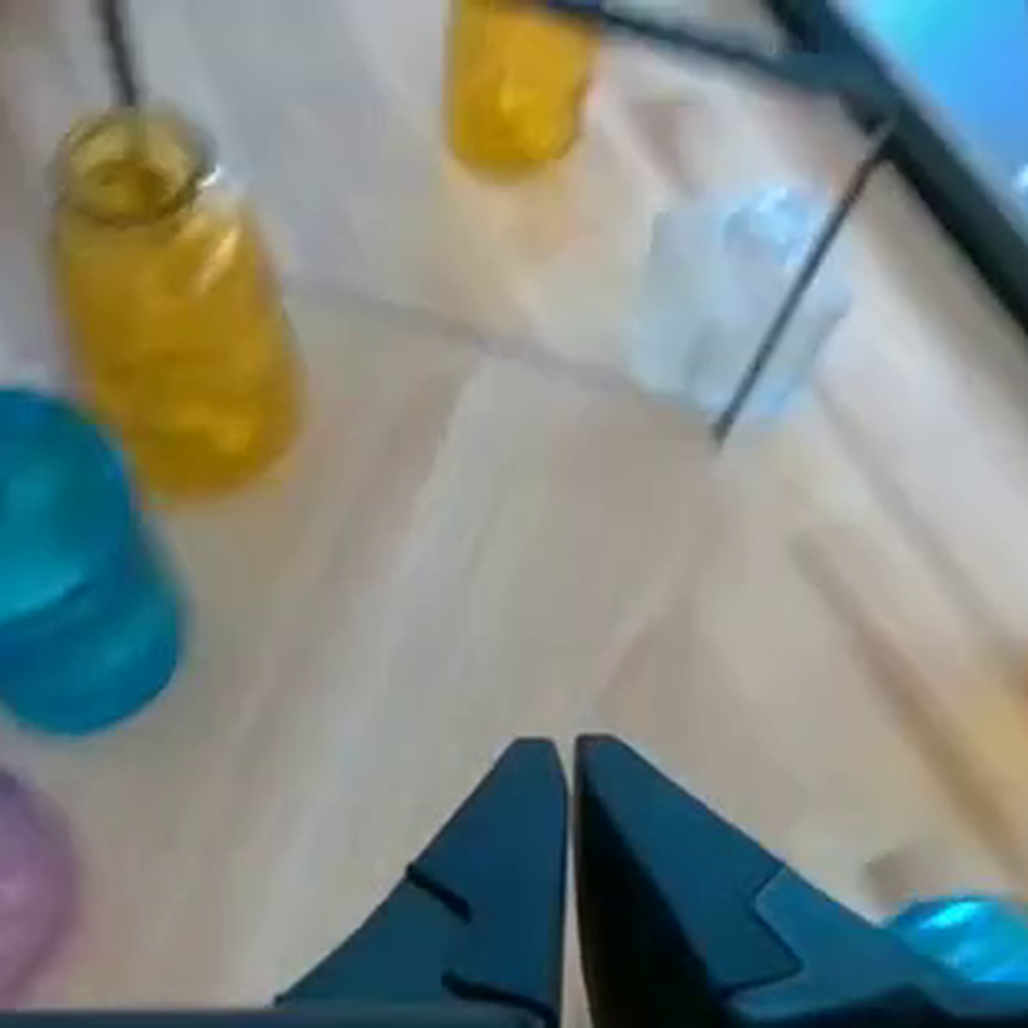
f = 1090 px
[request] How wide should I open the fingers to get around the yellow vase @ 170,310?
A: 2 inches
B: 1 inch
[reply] A
